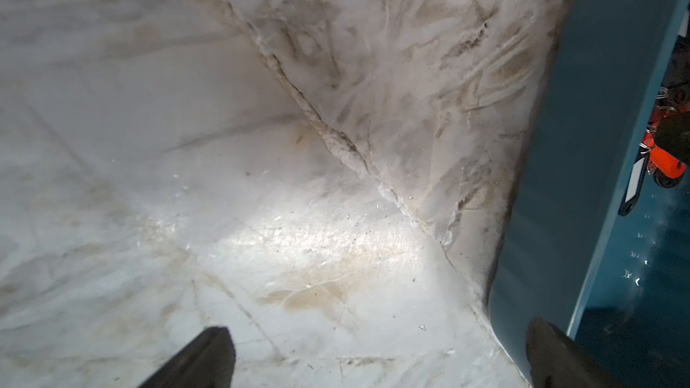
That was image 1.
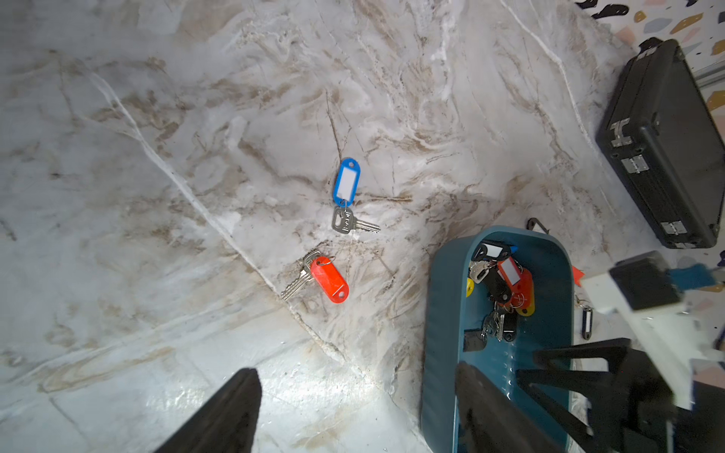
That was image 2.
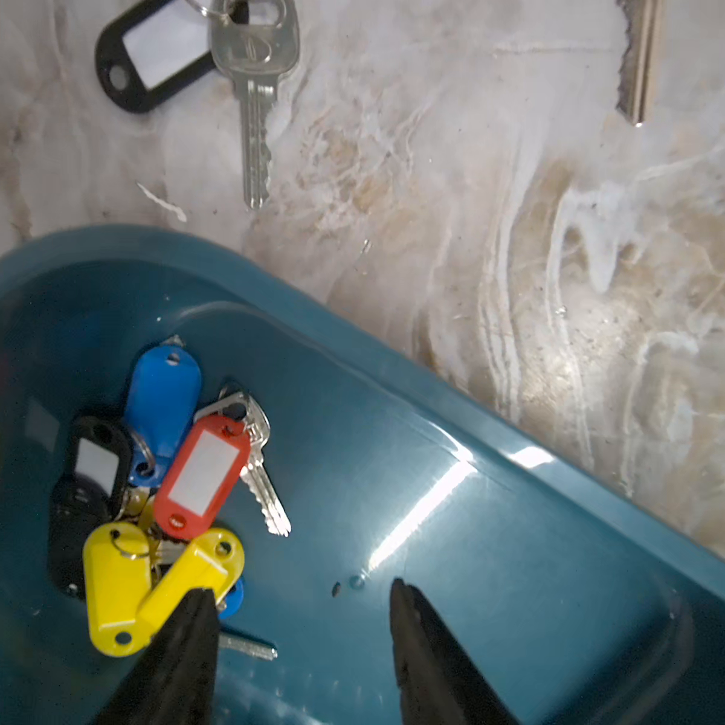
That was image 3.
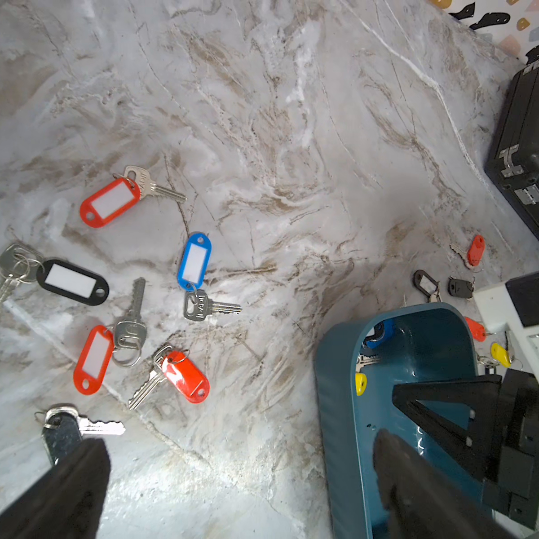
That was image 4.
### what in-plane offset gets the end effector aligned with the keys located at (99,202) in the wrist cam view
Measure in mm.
Left by 109 millimeters, up by 33 millimeters.

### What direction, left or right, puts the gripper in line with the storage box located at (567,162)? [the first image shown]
Right.

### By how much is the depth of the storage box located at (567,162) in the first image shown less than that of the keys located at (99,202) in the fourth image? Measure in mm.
82 millimeters.

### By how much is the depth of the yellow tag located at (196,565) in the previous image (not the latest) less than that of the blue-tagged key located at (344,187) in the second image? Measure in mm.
102 millimeters.

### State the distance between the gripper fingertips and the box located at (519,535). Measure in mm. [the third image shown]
Approx. 87 millimeters.

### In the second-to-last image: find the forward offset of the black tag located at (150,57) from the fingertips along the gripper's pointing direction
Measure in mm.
Approx. 83 millimeters.

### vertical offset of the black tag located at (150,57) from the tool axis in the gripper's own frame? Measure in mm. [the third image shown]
Up by 112 millimeters.

